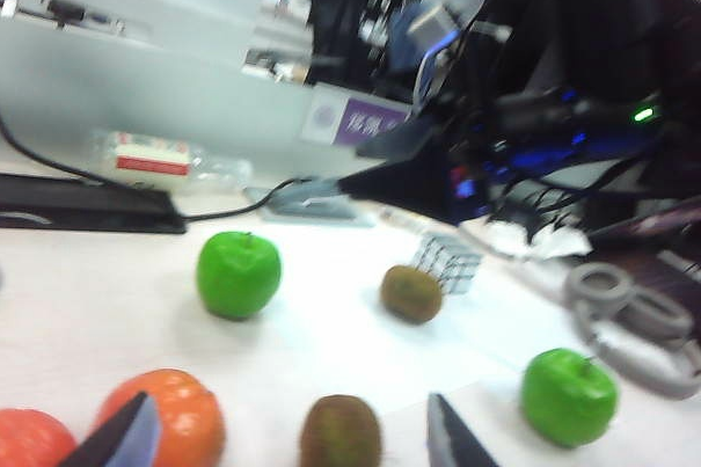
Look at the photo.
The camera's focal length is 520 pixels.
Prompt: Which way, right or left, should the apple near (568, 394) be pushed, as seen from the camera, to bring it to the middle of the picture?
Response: Left

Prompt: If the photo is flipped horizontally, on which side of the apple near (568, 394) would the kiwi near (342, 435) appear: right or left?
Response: Right

